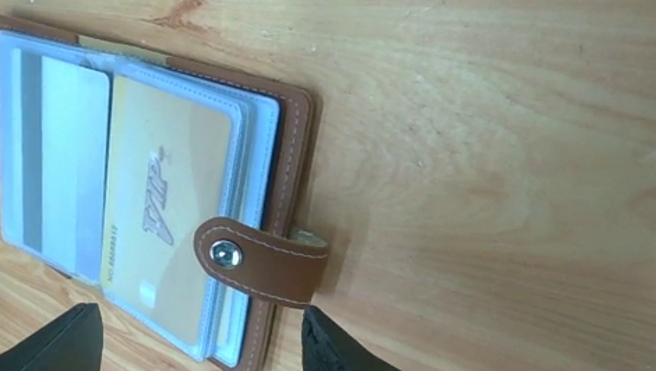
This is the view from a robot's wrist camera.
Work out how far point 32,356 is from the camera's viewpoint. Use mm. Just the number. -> 95
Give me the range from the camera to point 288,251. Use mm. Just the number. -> 171
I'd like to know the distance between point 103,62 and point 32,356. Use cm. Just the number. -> 13.7
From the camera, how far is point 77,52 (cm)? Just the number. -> 21.2
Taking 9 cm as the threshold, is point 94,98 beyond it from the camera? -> yep
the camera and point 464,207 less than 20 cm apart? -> yep
